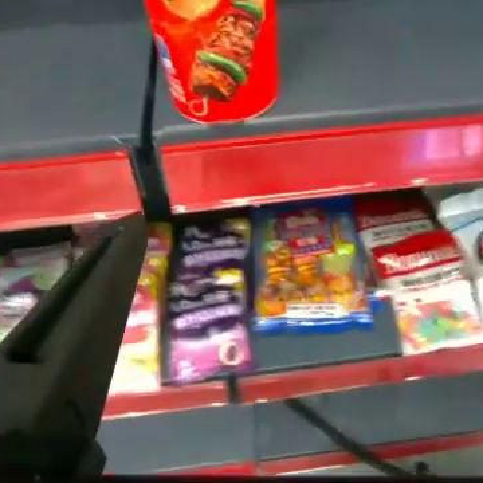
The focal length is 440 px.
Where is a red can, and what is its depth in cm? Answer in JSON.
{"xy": [215, 54], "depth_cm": 21.3}
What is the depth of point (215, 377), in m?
0.556
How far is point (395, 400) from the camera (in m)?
0.940
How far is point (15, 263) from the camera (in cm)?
66.7
